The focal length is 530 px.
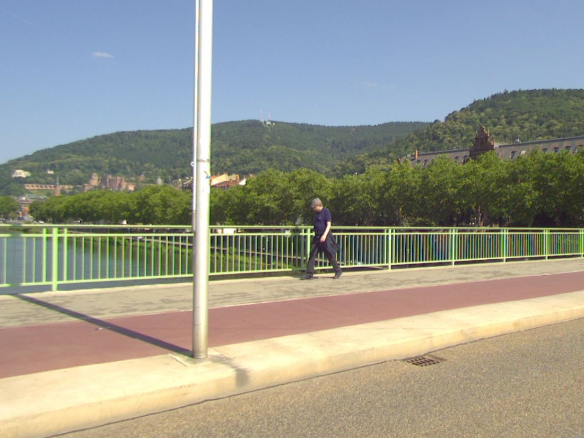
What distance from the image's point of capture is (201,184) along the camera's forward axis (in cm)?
515

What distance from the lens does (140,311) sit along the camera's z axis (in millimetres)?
7279

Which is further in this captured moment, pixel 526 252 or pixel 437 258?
pixel 526 252

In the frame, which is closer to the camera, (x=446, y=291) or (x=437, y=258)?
(x=446, y=291)

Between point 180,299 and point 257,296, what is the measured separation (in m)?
1.19

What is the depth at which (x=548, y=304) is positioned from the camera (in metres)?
8.06

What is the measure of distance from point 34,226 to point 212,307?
11.0 feet

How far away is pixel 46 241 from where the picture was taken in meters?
8.94

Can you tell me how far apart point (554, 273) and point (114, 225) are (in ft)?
32.9

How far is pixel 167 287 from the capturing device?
9.38m

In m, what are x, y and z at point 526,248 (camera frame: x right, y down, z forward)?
(7.64, 0.92, 16.38)

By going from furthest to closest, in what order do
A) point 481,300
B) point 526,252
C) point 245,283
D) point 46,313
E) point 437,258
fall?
1. point 526,252
2. point 437,258
3. point 245,283
4. point 481,300
5. point 46,313

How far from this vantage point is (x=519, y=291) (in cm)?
945

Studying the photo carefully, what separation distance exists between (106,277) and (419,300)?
5.29 metres

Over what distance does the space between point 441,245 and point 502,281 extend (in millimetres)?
3324

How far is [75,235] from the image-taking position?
916cm

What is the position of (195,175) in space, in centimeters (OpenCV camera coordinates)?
(-90, -40, 513)

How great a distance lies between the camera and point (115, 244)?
9.30 metres

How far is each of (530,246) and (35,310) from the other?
47.2 feet

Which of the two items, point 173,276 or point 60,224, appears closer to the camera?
point 60,224

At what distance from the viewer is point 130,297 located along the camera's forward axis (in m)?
8.40

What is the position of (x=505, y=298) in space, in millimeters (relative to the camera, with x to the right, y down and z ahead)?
(3596, 1284, 8530)

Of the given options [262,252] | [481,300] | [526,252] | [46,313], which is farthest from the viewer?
[526,252]
